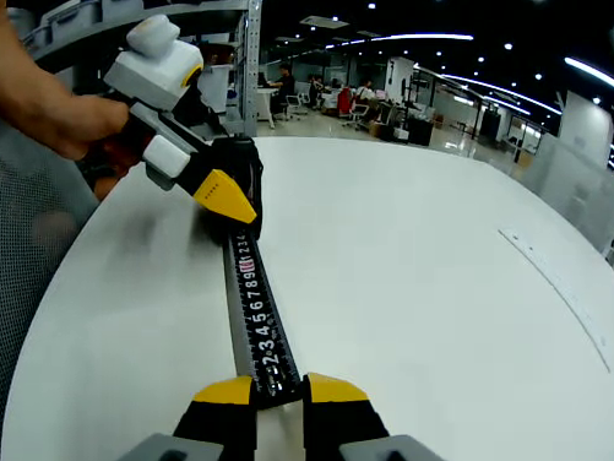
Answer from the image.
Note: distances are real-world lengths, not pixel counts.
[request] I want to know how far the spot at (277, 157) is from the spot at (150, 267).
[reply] 32.3cm
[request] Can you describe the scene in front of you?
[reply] A black measuring tape with white numbers is stretched across a white tabletop, its near end at my yellow-tipped gripper fingers and its far end at another yellow-tipped gripper, with a person's hand nearby. Behind the table is a large office with people sitting at desks, a metal shelf on the left and bright strip lights on a dark ceiling.
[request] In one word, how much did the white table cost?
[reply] Unknown
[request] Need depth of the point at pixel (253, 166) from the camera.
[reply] 21.1cm
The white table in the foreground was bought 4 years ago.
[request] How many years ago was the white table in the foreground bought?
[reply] The white table was bought 4 years ago.
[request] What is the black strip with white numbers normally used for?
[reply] It is normally used for measuring lengths.
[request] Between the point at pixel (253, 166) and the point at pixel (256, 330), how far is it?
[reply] 13.4cm
